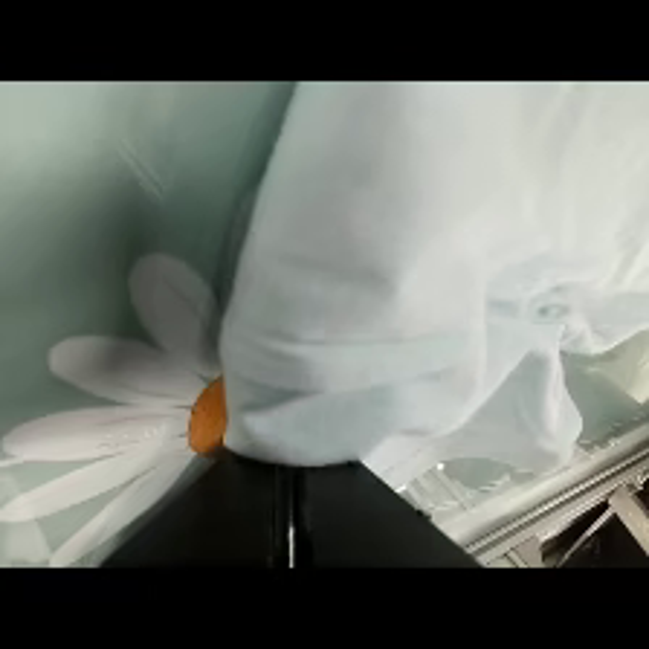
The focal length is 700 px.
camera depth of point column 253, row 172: 0.124 m.
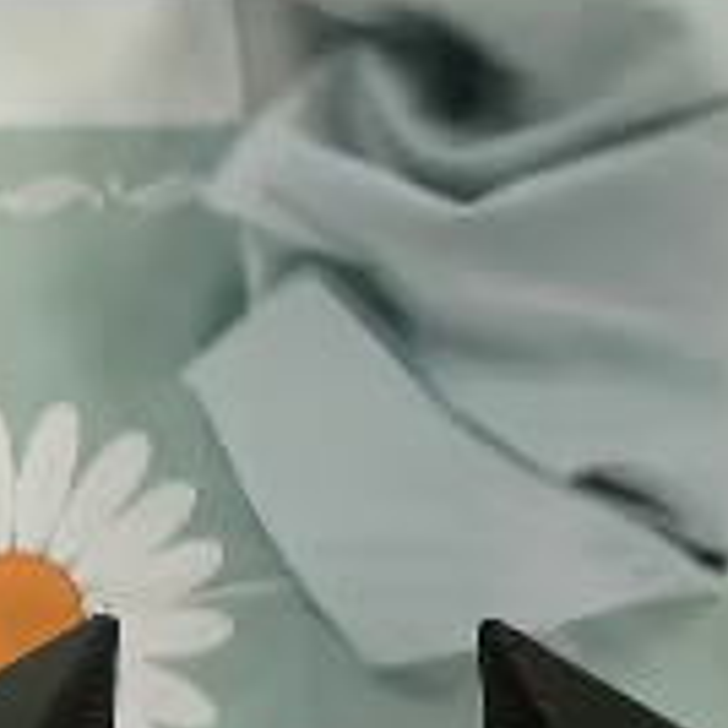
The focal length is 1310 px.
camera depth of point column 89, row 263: 0.349 m.
